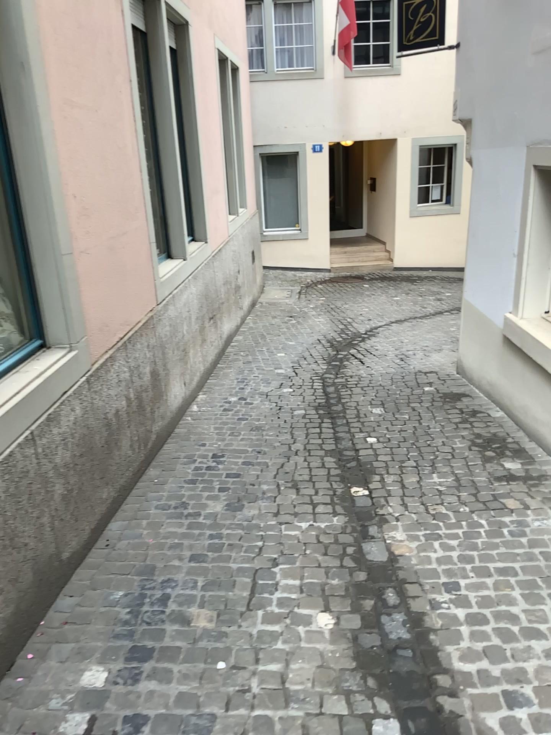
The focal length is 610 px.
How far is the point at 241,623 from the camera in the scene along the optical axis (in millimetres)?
2477

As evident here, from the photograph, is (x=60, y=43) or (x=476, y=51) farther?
(x=476, y=51)

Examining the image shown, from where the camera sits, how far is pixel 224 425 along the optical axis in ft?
15.6

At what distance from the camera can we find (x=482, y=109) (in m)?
4.36

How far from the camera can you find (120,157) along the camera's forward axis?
357 cm

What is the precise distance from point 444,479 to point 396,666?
1595 millimetres

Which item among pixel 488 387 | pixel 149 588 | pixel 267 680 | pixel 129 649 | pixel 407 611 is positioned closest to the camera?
pixel 267 680

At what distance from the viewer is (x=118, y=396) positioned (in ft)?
11.6

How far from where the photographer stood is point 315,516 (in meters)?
3.32

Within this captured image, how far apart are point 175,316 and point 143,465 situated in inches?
53.1

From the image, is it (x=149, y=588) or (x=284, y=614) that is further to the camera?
(x=149, y=588)

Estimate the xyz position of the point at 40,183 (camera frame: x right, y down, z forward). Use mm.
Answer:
(-1069, -801, 2789)

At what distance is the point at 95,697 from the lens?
2096 millimetres

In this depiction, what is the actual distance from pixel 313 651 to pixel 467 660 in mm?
565

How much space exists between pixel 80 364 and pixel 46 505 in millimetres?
704

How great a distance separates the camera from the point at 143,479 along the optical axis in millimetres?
3803

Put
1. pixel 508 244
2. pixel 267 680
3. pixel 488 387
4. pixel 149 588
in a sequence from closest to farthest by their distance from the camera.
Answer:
pixel 267 680 < pixel 149 588 < pixel 508 244 < pixel 488 387

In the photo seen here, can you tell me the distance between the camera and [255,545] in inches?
120

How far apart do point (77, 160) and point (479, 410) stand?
3.41 m

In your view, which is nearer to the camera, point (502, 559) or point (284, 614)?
point (284, 614)

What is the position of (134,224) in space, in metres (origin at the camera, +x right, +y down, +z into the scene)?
(-0.87, -0.85, 3.82)

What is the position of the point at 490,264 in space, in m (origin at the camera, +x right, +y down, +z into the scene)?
(1.62, -0.71, 4.57)

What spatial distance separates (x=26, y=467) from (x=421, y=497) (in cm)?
213
